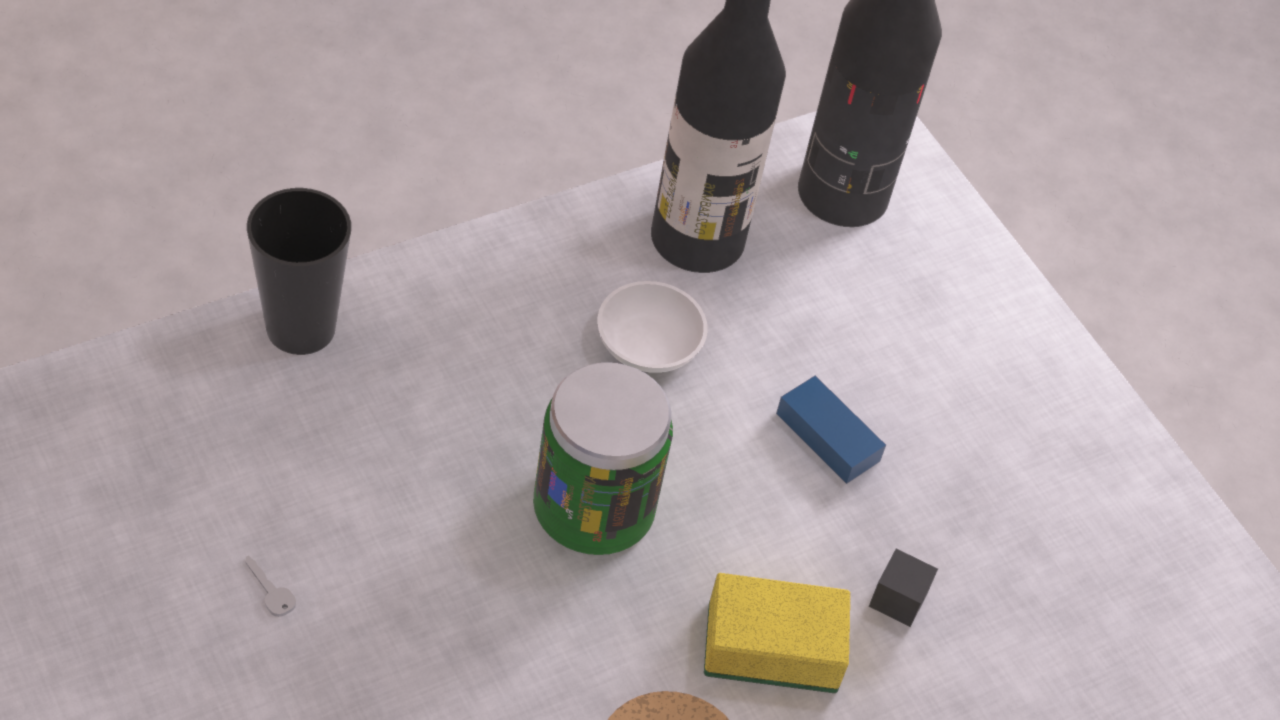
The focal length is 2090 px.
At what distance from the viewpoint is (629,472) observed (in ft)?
4.546

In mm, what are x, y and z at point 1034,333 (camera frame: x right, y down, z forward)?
(309, -21, 1636)

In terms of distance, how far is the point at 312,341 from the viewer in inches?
60.14

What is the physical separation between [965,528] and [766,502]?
0.479 ft

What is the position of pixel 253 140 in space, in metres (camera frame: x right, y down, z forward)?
(-0.470, -0.267, 2.540)

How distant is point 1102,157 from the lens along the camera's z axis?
2695mm

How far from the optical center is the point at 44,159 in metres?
2.483

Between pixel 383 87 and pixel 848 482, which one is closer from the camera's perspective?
pixel 848 482

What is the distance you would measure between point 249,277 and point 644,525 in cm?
107.9

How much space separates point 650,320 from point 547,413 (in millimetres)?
208

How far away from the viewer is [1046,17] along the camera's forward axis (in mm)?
2848

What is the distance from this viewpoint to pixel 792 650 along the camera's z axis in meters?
1.388

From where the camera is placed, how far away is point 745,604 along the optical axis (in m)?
1.406

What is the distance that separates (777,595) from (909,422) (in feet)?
0.722

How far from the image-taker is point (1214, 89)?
279.9cm
